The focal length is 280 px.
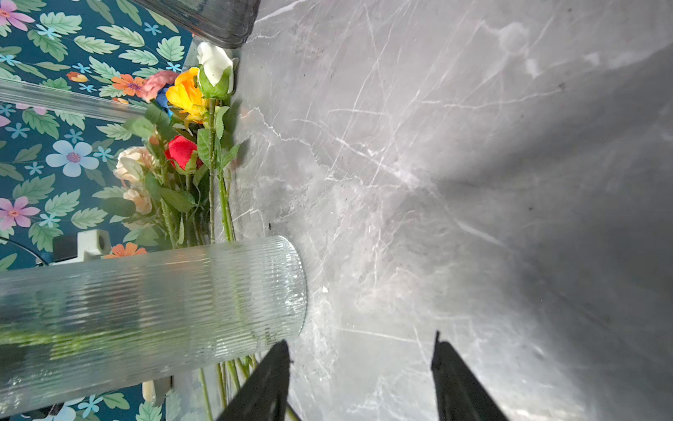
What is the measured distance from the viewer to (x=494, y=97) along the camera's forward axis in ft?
0.37

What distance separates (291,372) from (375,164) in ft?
0.60

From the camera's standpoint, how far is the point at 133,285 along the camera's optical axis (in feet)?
0.60

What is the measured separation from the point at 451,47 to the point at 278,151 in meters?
0.18

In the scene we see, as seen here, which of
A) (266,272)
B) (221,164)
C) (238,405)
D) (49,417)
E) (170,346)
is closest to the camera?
(238,405)

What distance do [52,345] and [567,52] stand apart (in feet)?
0.88

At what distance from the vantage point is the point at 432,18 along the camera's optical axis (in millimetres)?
136

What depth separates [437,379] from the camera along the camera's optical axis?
0.09 metres

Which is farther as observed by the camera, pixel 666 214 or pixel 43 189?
pixel 43 189

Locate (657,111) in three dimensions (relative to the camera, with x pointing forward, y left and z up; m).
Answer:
(0.075, -0.098, 0.028)

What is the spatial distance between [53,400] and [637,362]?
25.9 cm

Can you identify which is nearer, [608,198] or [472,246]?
[608,198]

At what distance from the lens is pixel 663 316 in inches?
2.97

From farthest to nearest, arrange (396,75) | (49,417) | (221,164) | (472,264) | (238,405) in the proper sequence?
(49,417), (221,164), (396,75), (472,264), (238,405)

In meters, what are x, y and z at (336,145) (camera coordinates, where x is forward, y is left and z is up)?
(0.198, -0.001, 0.044)

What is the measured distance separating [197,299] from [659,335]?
0.22 m

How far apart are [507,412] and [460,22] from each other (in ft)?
0.53

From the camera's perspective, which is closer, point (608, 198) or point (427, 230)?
point (608, 198)

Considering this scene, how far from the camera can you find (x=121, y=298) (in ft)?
0.58

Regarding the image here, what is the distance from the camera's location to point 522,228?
0.343 ft

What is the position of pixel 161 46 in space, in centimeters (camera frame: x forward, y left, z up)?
(61.3, 37.3, 33.2)

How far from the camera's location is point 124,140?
0.80 meters

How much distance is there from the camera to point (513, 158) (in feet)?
0.35
